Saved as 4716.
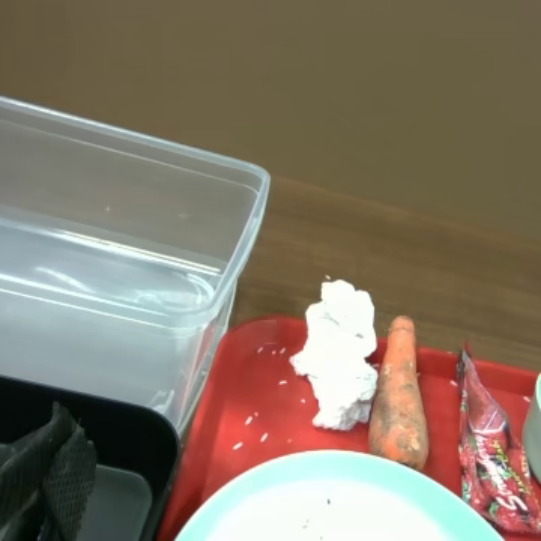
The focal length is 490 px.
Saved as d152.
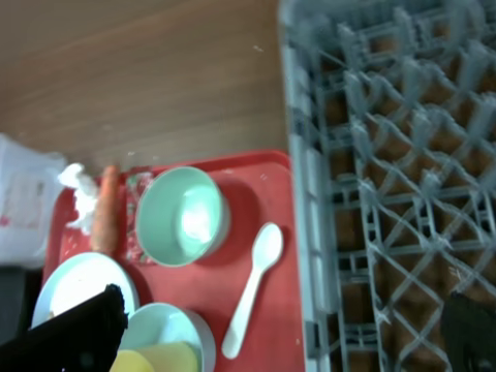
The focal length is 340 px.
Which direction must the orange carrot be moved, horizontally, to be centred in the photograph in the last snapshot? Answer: right
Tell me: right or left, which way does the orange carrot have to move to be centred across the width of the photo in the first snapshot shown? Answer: left
